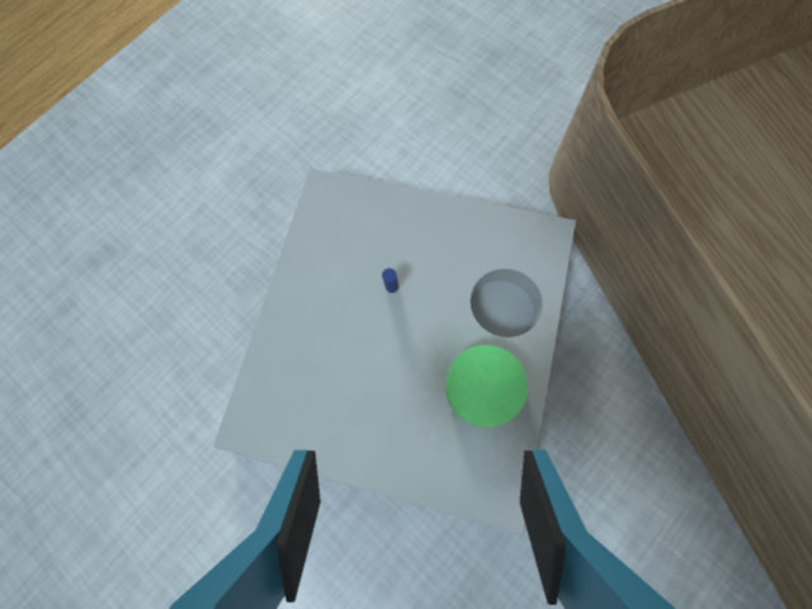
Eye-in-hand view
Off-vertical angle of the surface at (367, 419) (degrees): 90
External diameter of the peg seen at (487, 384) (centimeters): 4
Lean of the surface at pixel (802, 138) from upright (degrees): 90
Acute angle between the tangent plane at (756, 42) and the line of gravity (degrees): 0
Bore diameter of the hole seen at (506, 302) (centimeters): 4
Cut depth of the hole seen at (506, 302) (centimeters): 2
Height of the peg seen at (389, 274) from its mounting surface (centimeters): 2
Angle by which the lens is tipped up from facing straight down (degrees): 16
